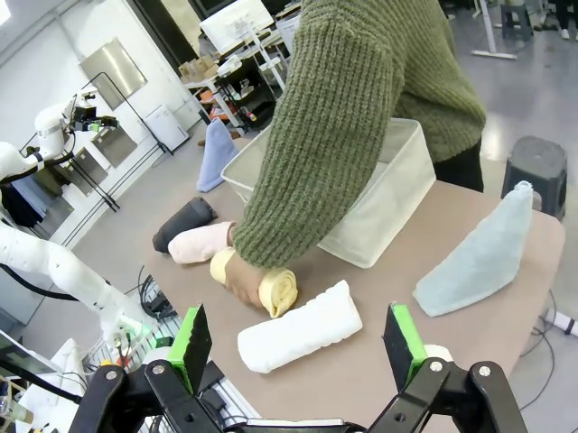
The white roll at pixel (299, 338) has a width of 8.0cm.
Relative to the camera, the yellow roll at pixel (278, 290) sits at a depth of 59.0cm.
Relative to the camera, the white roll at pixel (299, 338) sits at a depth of 50.3cm.
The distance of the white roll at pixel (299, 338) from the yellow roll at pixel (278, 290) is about 11.3cm.
